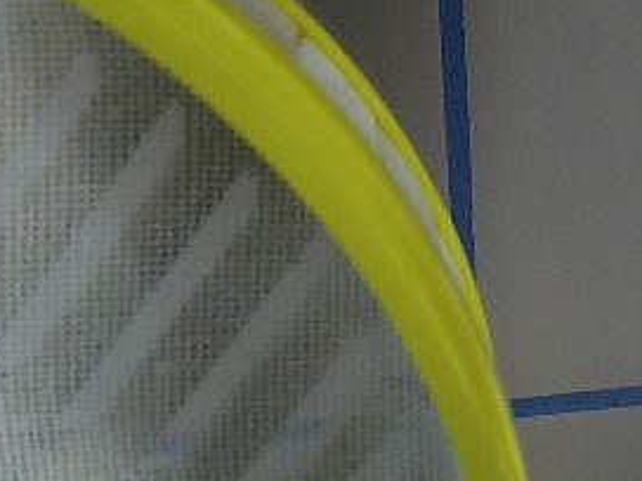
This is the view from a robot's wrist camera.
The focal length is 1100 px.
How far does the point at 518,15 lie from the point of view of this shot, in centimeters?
44.2 cm.
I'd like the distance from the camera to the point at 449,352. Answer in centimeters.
13.3 cm.
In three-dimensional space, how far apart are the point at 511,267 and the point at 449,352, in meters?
0.351 m.
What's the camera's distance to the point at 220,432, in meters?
0.188 m.
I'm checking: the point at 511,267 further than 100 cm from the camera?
No.
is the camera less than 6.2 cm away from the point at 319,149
No.
